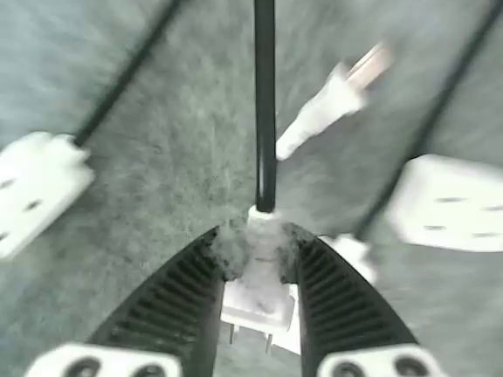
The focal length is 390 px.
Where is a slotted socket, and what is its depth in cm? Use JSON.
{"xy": [463, 202], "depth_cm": 13.9}
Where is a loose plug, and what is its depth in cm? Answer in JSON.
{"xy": [336, 108], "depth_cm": 13.3}
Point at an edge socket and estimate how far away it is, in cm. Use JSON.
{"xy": [35, 188], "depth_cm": 14.3}
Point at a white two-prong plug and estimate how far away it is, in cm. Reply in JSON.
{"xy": [258, 296], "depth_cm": 11.8}
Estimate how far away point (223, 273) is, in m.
0.11
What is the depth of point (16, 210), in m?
0.15
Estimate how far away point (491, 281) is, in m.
0.18
